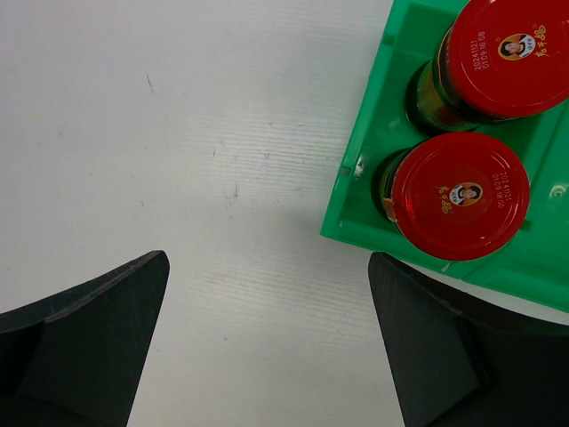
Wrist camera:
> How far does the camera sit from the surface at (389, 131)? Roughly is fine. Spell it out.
Thirty centimetres
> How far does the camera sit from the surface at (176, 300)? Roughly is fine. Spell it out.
Thirty-five centimetres
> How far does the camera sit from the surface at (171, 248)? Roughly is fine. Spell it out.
Thirty-five centimetres
